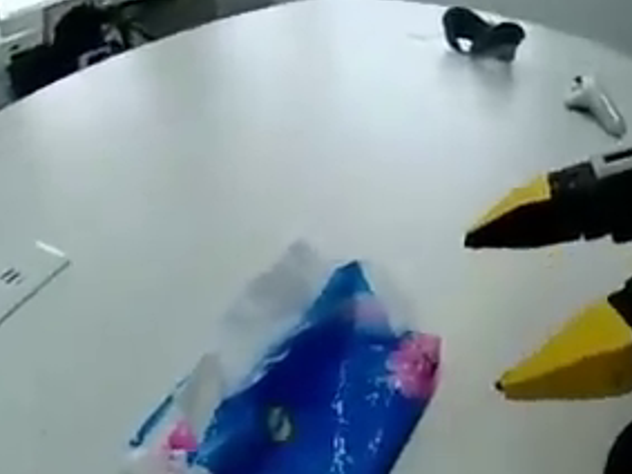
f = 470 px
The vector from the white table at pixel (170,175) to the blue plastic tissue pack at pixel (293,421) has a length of 0.289 m.
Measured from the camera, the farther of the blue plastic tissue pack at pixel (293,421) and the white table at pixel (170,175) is the white table.
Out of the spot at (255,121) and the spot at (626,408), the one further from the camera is the spot at (255,121).
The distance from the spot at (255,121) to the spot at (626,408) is 0.436 m.
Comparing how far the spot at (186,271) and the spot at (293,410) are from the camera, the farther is the spot at (186,271).
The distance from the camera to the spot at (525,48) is 0.924 m.
